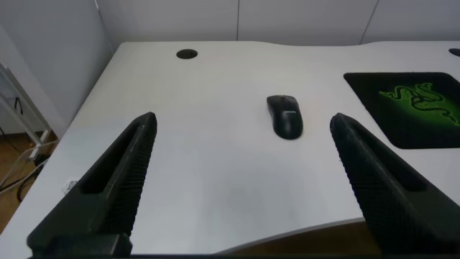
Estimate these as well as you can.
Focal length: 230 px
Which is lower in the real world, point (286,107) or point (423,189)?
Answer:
point (286,107)
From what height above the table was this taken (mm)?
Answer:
304
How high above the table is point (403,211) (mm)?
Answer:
239
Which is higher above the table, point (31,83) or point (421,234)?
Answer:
point (421,234)
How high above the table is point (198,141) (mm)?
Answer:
0
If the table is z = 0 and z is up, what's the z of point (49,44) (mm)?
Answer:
126
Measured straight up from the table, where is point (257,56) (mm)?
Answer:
0
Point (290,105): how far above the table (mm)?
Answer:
35
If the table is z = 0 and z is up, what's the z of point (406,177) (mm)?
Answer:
239
